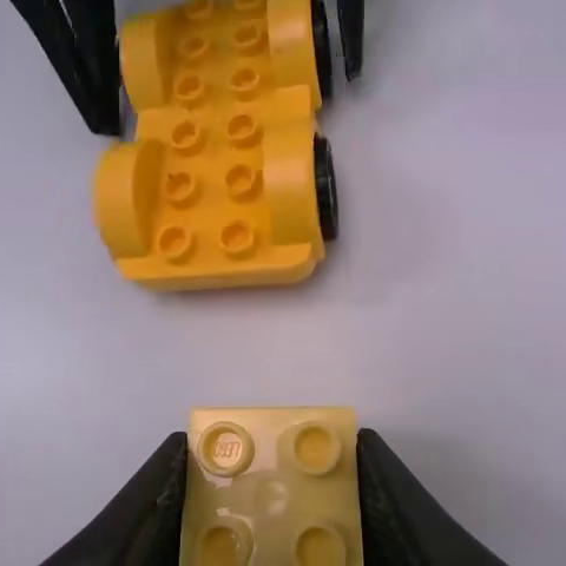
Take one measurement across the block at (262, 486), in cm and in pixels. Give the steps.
Actual span ≈ 3.1 cm
Edge pixels: (186, 486), (359, 486)
Span in the image = 359 - 186 = 173 px
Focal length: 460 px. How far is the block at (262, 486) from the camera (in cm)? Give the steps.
Distance from the camera = focal length · actual span / span in the image = 460 · 3.1 / 173 = 8.2 cm
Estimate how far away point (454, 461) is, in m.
0.104
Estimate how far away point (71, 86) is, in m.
0.137
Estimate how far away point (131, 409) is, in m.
0.125
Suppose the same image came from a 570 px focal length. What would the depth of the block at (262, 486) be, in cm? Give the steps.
Distance from the camera = focal length · actual span / span in the image = 570 · 3.1 / 173 = 10.2 cm
